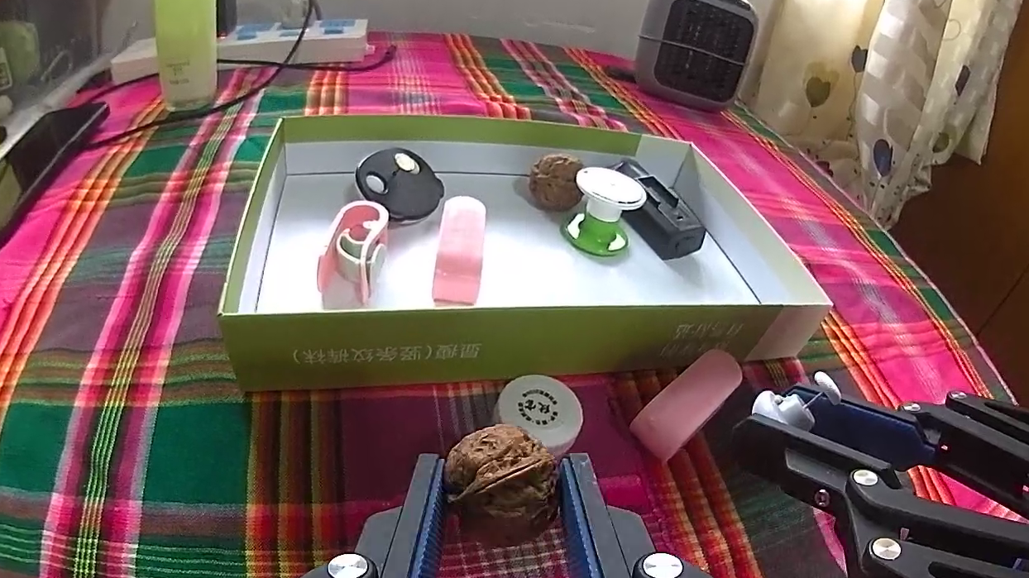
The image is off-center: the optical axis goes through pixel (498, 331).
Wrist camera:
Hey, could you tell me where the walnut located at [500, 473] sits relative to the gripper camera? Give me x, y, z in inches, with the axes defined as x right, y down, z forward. (0.0, 1.1, 4.1)
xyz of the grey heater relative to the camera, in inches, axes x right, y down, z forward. (7.4, -11.6, 15.8)
